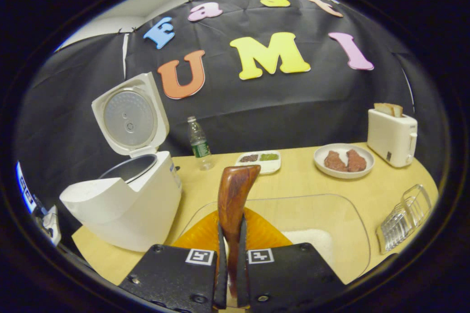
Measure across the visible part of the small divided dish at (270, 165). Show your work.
Physical span: about 16.2 cm
Edge pixels: (235, 164), (280, 161)
Span in the image = sqrt((280 - 235)^2 + (164 - 161)^2) = 45 px
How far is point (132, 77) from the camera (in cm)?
67.7
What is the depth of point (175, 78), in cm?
68.7
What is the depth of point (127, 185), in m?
0.162
